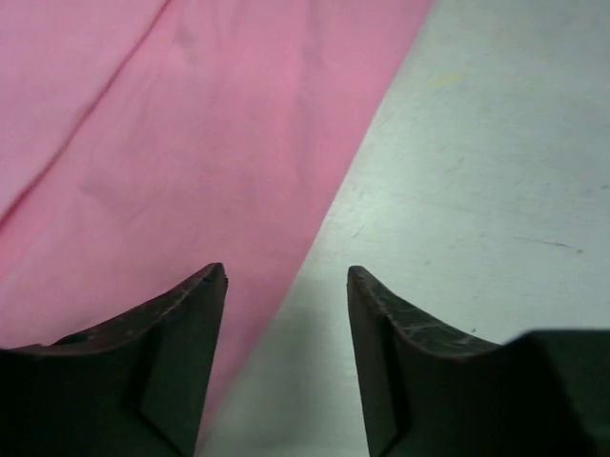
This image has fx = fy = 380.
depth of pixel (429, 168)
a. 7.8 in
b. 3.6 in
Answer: a
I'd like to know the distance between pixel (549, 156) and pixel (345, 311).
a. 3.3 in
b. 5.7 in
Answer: b
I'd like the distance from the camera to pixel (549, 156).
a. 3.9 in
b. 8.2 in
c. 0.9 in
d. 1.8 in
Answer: b
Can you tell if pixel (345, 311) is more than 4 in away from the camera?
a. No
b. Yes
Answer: b
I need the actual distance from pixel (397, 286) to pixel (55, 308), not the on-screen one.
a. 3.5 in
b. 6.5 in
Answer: b
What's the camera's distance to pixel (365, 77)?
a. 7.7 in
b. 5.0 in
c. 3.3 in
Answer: a
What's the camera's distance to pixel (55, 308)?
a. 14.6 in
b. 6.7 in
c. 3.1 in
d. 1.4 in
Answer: b
